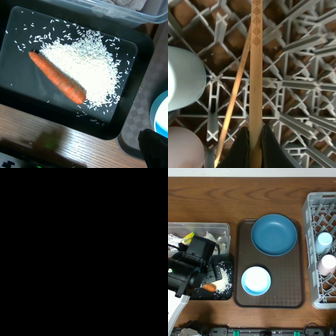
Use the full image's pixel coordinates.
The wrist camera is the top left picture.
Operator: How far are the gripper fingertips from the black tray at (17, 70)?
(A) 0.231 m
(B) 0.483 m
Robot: A
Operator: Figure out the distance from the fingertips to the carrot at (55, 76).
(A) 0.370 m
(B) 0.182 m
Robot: B
